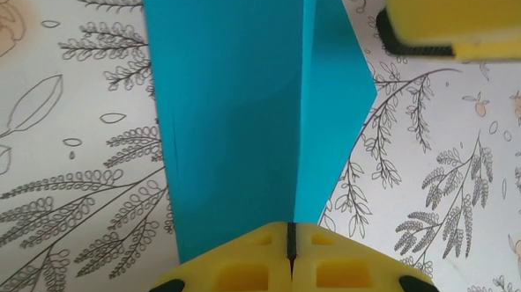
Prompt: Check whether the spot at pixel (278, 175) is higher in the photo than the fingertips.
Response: yes

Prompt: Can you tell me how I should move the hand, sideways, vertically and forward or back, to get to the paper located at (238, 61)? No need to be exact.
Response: 0.02 m left, 0.03 m up, 0.06 m forward

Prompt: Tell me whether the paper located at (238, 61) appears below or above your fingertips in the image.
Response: above

